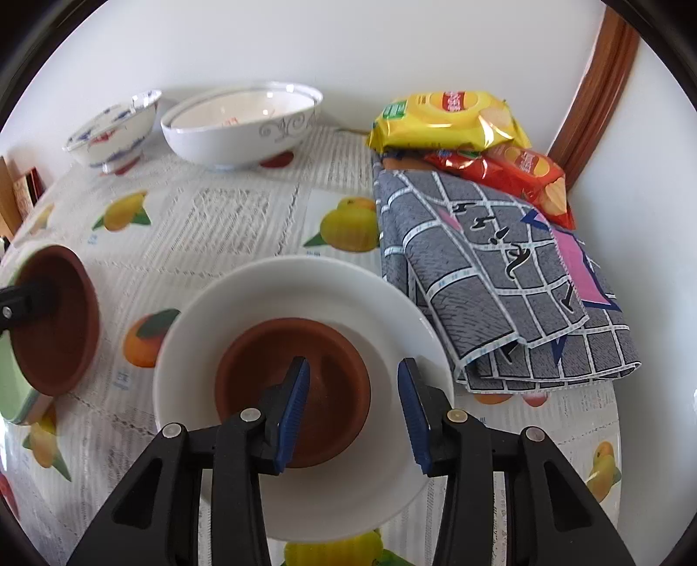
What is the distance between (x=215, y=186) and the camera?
0.23 metres

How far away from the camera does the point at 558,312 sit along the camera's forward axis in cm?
17.5

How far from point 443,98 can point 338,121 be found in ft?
0.58

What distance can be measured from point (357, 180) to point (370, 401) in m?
0.23

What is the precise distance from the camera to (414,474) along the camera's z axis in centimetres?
9.2

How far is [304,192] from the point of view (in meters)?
0.24

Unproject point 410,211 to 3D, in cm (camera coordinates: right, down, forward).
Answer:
(3.8, -5.7, 17.1)

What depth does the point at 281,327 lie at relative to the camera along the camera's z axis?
0.12 m

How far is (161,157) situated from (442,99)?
37.7 cm

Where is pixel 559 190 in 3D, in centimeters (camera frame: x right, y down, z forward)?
(24.3, -12.7, 23.0)

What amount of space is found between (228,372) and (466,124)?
1.012 ft

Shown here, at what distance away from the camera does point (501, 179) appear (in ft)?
0.85

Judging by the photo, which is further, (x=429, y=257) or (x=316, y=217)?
(x=316, y=217)

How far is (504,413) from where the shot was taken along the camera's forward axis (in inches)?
6.14

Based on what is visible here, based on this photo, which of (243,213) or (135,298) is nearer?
(135,298)

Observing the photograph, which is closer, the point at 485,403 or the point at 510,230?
the point at 485,403

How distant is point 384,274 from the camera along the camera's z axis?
194 mm

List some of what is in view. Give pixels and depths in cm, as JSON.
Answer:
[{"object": "white bowl", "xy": [392, 314], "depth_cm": 12.5}, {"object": "folded grey checked cloth", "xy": [500, 283], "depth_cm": 17.6}]
